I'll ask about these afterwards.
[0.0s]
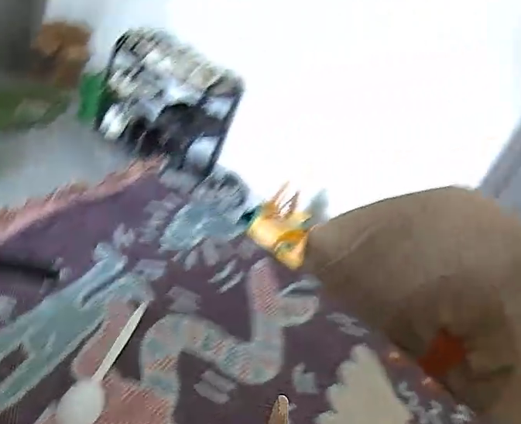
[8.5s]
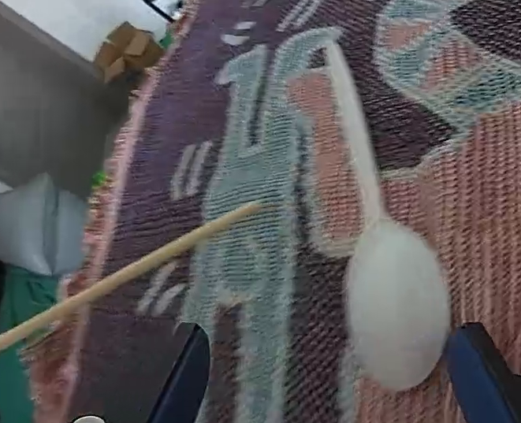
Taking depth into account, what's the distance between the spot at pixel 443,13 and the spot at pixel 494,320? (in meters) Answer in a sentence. The actual distance between the spot at pixel 443,13 and the spot at pixel 494,320 is close to 0.13 meters.
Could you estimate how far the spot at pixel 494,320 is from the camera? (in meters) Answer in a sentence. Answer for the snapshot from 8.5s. The estimated depth of the spot at pixel 494,320 from the camera is 0.12 meters.
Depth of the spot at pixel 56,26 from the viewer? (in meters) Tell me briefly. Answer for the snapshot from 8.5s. The depth of the spot at pixel 56,26 is 2.50 meters.
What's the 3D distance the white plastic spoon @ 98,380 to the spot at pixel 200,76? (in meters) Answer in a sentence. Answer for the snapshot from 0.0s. As the crow flies, the white plastic spoon @ 98,380 to the spot at pixel 200,76 is 1.64 meters.
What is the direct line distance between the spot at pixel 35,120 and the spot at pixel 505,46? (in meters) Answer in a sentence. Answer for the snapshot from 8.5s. A straight line from the spot at pixel 35,120 to the spot at pixel 505,46 would be 2.59 meters long.
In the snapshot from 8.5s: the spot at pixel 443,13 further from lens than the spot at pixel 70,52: no
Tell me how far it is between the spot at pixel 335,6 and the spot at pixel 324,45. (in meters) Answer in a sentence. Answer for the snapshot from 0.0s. The distance of the spot at pixel 335,6 from the spot at pixel 324,45 is about 0.17 meters.
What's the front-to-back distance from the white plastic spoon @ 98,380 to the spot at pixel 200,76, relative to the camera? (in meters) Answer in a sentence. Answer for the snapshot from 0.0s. Taking the white plastic spoon @ 98,380 as the reference, the spot at pixel 200,76 is farther away by 1.48 meters.
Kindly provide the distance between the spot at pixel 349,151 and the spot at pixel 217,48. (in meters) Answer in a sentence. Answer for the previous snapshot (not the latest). Measured point to point, the spot at pixel 349,151 and the spot at pixel 217,48 are 0.77 meters apart.
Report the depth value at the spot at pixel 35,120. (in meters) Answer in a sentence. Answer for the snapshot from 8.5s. The z-distance from the camera to the spot at pixel 35,120 is 2.36 meters.
